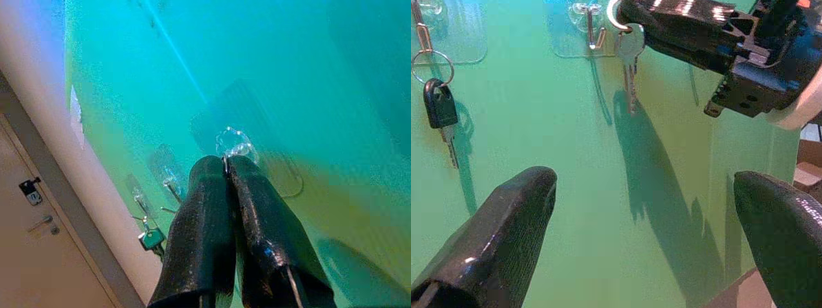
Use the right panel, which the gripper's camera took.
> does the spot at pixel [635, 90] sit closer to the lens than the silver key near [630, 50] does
no
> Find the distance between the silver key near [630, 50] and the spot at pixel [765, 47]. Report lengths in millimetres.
71 mm
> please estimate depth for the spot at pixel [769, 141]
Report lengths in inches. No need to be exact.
13 in
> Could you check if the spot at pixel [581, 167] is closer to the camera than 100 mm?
no
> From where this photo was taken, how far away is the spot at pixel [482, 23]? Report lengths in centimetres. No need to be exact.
14 cm
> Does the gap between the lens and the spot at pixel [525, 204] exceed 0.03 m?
yes
